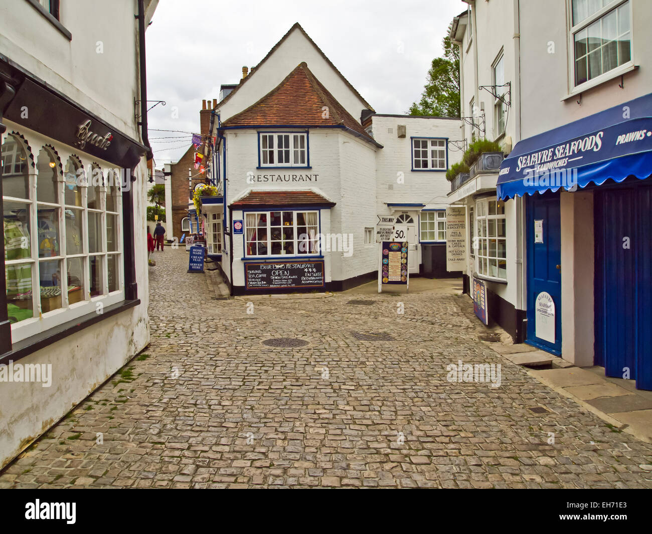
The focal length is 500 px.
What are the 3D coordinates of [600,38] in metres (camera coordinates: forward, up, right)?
(6.29, 2.87, 3.44)

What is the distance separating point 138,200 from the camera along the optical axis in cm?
834

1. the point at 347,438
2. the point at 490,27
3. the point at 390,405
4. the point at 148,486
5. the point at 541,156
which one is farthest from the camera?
the point at 490,27

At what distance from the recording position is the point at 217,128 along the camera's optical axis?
16828 millimetres

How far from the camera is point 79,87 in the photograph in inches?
236

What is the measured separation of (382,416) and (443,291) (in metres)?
11.8

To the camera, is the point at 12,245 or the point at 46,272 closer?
the point at 12,245

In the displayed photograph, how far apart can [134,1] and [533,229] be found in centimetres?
759

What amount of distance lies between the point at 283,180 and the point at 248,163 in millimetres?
1277

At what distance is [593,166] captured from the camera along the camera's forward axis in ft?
17.4

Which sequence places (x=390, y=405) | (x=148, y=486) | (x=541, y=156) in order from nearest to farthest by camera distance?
(x=148, y=486)
(x=390, y=405)
(x=541, y=156)

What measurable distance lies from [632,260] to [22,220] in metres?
6.83

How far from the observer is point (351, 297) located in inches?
620

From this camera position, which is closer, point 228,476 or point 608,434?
point 228,476

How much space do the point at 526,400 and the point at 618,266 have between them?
2.18 m

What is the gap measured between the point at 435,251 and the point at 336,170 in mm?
6387

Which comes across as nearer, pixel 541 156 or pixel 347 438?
pixel 347 438

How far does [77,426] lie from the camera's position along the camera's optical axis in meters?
5.07

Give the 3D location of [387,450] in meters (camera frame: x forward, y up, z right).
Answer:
(4.54, -1.66, 0.56)

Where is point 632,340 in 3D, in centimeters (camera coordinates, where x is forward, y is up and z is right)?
(635, -93, 387)

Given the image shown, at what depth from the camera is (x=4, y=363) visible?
13.1 ft

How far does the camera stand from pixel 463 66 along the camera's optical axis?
573 inches

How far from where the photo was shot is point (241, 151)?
16.6 m
